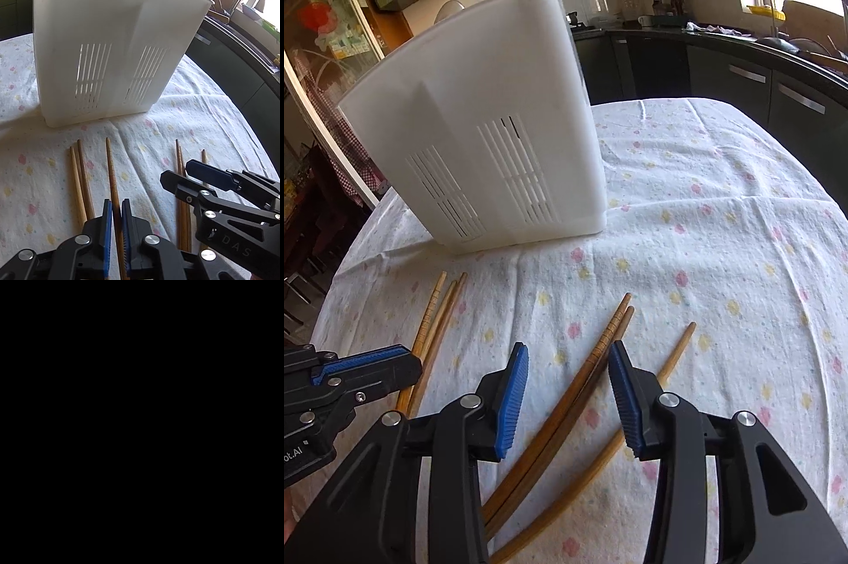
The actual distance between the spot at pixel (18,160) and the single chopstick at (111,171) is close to 9.1cm.
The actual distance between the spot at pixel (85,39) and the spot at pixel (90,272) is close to 13.5cm.
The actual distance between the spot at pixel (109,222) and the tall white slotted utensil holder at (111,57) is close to 11.9cm.
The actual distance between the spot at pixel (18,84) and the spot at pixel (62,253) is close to 22.2cm.
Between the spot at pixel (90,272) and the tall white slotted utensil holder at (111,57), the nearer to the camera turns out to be the spot at pixel (90,272).
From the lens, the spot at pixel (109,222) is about 9.0cm away.
